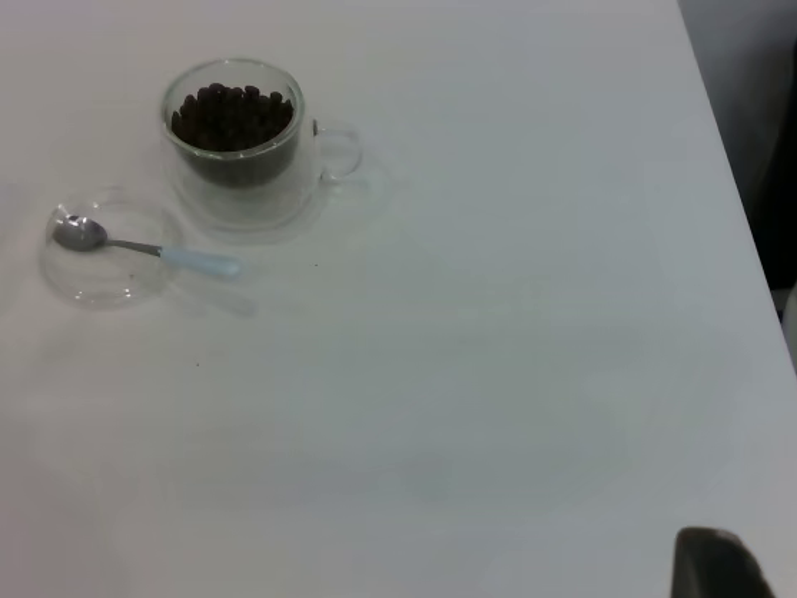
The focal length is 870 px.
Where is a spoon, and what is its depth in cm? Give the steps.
Position in the image: (80, 235)
Endpoints: (55, 229), (240, 266)
Size in the image = √((240 − 55)² + (266 − 229)²) = 189 px
Physical size ≈ 12.0 cm
Distance from the camera = focal length × physical size / size in the image = 870 × 12.0 / 189 = 55.2 cm
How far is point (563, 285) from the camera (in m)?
0.576
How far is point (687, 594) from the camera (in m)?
0.108
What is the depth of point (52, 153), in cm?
60.6
